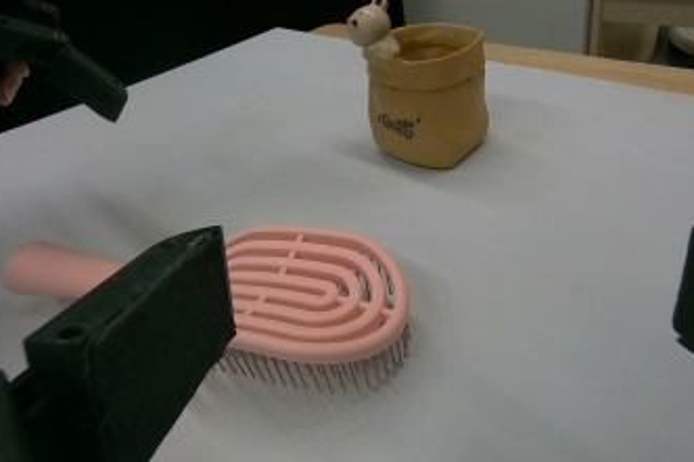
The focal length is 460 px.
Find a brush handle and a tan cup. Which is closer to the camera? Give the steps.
Brush handle: pixel (51, 270), depth: about 23.4 cm
Tan cup: pixel (429, 113), depth: about 28.5 cm
Compare the depths: 23.4 < 28.5
Closer to the camera: brush handle
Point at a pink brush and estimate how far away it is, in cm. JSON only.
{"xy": [318, 285], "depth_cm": 19.6}
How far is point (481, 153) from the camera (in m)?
0.32
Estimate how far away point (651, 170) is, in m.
0.28
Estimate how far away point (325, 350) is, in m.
0.17
